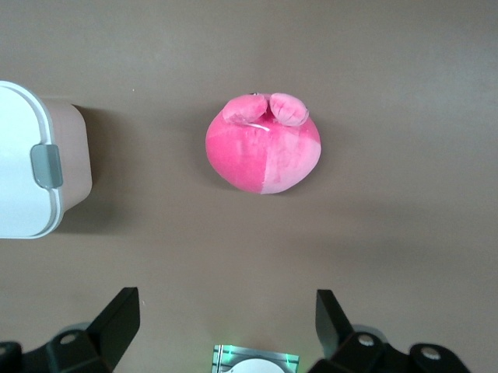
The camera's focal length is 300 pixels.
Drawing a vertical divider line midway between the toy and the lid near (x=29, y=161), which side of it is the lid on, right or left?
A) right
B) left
B
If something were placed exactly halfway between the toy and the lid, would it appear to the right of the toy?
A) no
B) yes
A
